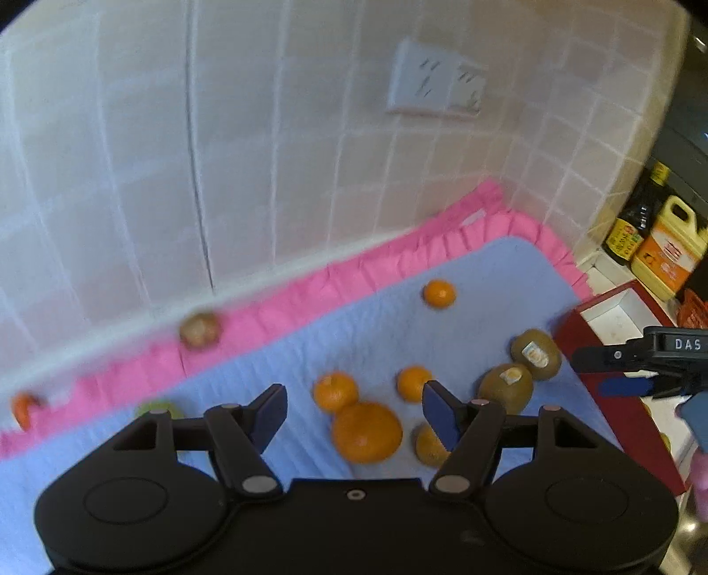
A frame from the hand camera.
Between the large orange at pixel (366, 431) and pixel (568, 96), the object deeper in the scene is pixel (568, 96).
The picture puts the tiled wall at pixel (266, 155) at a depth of two hundred seventy-three millimetres.
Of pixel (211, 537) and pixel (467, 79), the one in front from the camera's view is pixel (211, 537).
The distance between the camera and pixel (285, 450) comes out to two hundred sixty millimetres.
